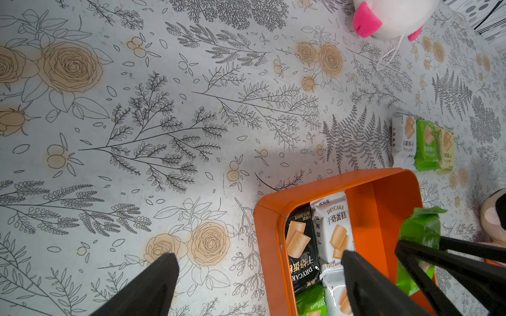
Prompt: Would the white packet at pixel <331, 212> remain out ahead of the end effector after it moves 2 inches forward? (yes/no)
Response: yes

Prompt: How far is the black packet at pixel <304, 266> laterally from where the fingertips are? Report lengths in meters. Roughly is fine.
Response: right: 0.05 meters

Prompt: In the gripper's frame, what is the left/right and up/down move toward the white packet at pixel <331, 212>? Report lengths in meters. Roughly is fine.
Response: right: 0.08 meters, down: 0.04 meters

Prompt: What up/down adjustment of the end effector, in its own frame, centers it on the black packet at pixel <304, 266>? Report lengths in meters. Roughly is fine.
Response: down: 0.08 meters

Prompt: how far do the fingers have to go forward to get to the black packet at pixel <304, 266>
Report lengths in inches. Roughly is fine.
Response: approximately 2 inches

